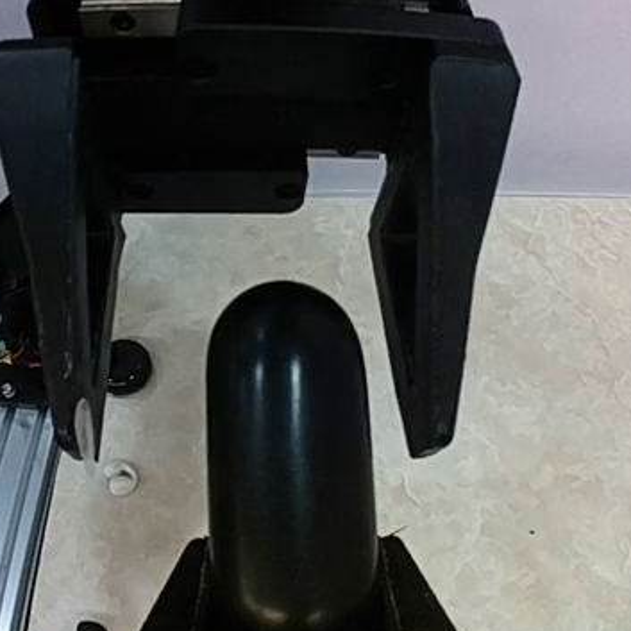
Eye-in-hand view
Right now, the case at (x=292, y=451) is 1.1 inches from the gripper tips.
